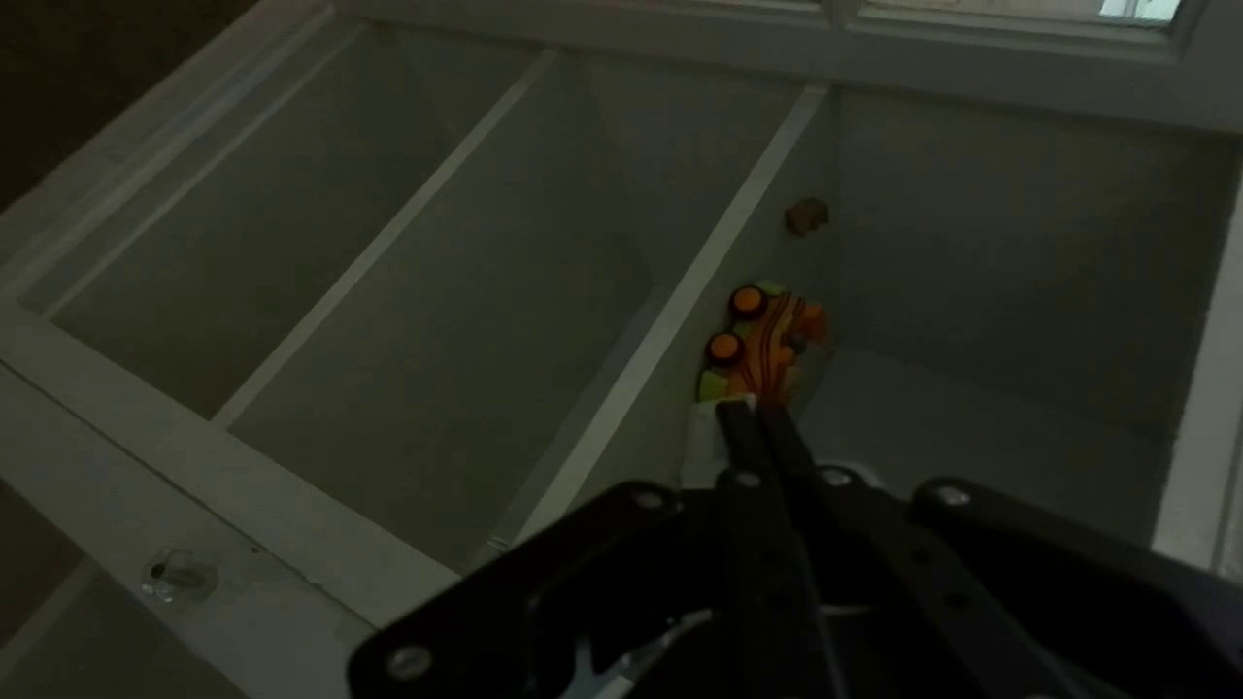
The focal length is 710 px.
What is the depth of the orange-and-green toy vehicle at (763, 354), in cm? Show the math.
Real size: about 6.9 cm
Edges: (718, 333), (799, 372)
Apparent size = sqrt((799 - 718)^2 + (372 - 333)^2) = 90 px
Depth = focal length * real size / apparent size = 710 * 6.9 / 90 = 54.4 cm
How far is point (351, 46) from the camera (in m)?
0.85
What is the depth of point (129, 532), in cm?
45.9
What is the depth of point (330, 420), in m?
0.63
